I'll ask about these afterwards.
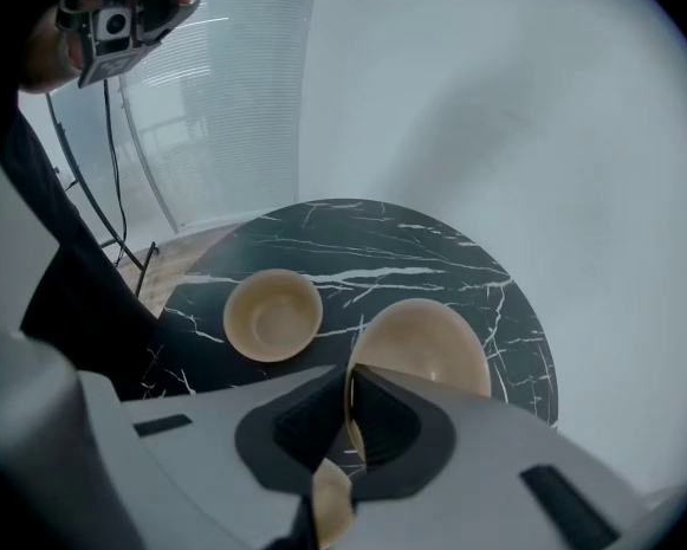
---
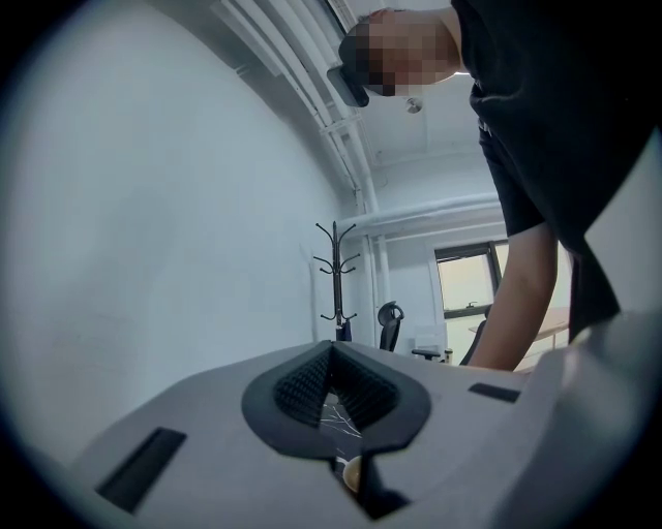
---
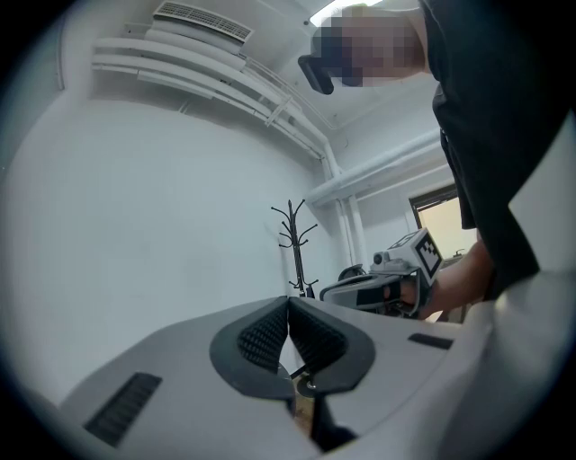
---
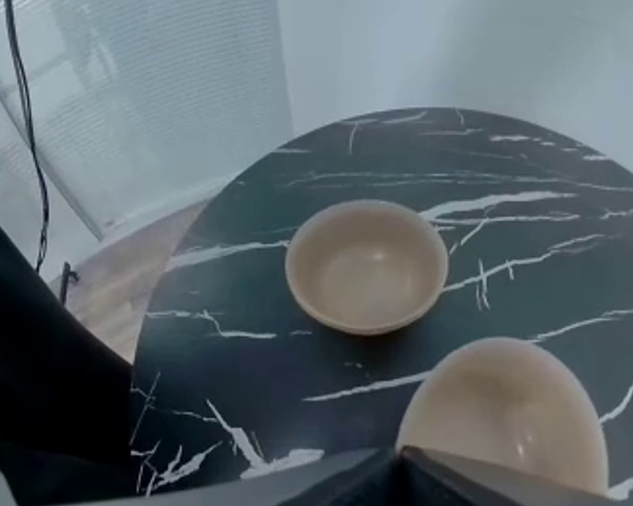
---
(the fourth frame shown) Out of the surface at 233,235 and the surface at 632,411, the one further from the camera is the surface at 233,235.
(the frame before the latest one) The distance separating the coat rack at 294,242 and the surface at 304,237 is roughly 47.9 centimetres.
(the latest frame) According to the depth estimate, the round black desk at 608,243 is 24.8 centimetres from the camera.
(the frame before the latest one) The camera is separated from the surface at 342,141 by 174.0 centimetres.
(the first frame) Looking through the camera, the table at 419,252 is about 36.9 centimetres away.
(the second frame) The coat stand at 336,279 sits 110.1 centimetres from the camera.
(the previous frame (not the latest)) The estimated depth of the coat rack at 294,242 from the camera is 111.4 centimetres.
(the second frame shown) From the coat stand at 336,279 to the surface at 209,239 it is 80.4 centimetres.
